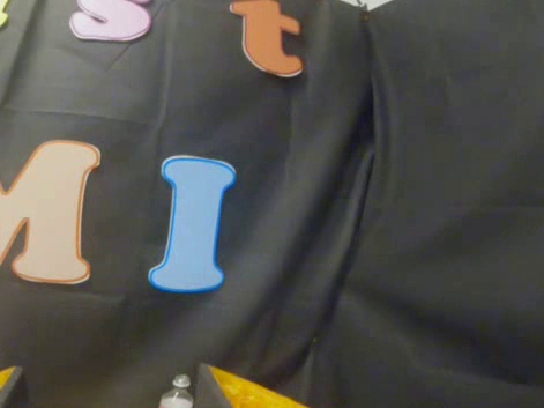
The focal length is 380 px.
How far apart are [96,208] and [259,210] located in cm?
35.3

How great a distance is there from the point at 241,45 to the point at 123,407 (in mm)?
1017

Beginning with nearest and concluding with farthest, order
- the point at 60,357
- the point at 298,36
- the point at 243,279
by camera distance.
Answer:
the point at 60,357 → the point at 243,279 → the point at 298,36

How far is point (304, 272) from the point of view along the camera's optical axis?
85.5cm

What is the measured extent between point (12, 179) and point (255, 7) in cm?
82.8

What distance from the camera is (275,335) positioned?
820mm

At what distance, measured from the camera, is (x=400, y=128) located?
87.2 cm

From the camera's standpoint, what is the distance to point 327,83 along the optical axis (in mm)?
932

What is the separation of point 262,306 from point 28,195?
56.5 centimetres

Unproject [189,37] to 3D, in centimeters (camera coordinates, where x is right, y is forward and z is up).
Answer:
(-16.4, 82.0, 46.5)

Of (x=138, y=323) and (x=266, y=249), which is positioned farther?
(x=266, y=249)

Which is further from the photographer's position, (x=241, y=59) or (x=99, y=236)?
(x=241, y=59)

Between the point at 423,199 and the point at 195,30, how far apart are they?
2.263 ft

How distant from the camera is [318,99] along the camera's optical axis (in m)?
0.918

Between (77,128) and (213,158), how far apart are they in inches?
11.71

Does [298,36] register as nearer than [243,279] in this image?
No

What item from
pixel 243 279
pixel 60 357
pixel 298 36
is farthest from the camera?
pixel 298 36

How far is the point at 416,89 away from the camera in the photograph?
2.790 feet

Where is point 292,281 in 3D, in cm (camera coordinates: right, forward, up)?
(5.5, 83.9, -19.5)

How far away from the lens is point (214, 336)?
74.6cm

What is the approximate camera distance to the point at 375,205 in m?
0.878

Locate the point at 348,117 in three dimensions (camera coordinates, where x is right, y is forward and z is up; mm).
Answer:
(206, 905, 237)

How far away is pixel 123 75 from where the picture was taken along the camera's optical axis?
73.6 cm
